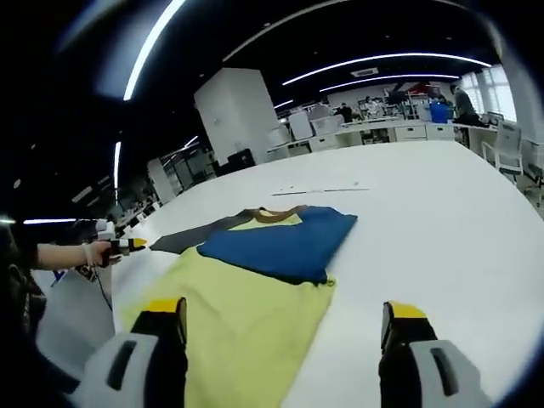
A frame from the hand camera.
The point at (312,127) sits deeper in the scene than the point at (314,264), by 79 in.
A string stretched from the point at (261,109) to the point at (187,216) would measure 114 in.
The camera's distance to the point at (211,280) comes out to 10 in.
